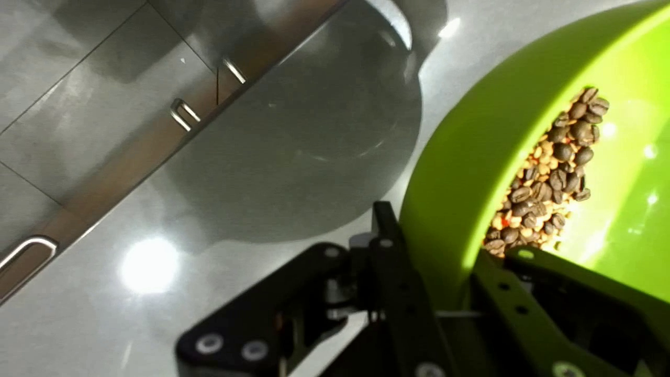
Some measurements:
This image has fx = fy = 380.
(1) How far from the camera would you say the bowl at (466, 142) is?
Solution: ~4.7 inches
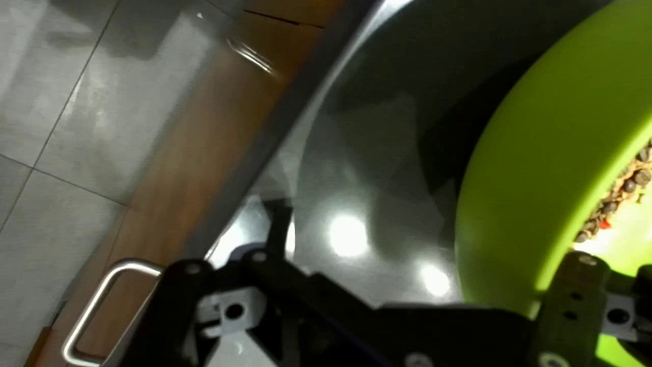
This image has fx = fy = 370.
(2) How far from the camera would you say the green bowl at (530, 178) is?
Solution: ~4.4 inches
